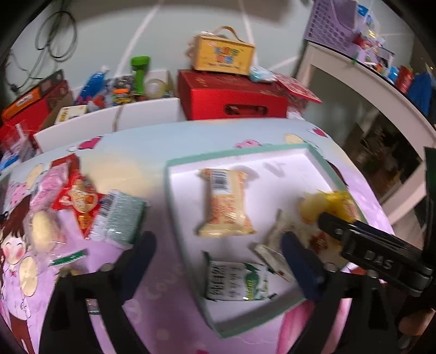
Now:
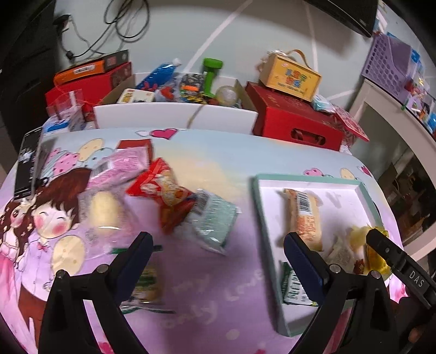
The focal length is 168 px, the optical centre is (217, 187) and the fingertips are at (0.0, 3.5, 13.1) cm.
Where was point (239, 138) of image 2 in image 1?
[162, 128]
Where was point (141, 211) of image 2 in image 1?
[69, 222]
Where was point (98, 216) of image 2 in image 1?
[35, 235]
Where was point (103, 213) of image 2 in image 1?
[39, 232]
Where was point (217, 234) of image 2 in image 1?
[123, 232]
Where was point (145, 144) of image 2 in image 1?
[67, 160]
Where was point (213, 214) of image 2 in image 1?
[118, 212]
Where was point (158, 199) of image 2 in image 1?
[73, 208]
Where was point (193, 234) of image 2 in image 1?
[103, 235]
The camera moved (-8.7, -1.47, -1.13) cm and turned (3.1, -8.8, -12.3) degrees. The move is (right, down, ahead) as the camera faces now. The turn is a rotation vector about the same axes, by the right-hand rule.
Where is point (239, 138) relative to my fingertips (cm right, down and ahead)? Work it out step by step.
Same point in image 1: (162, 128)
Lens distortion: too large to triangulate
Depth: about 34.6 cm
Right of the camera: about 4.8 cm
Down from the camera: about -10.4 cm
Offset = (right, down, depth) - fingertips = (4.8, -10.4, 34.6) - (0.0, 3.5, 13.1) = (4.8, -13.9, 21.5) cm
Between the fingers? no
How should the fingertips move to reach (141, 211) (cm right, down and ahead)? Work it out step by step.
Same point in image 1: (69, 222)
Lens distortion: too large to triangulate
Depth: about 20.6 cm
Right of the camera: about -10.2 cm
Down from the camera: about 3.2 cm
Offset = (right, down, depth) - fingertips = (-10.2, 3.2, 20.6) - (0.0, 3.5, 13.1) = (-10.2, -0.3, 7.5) cm
Between the fingers? no
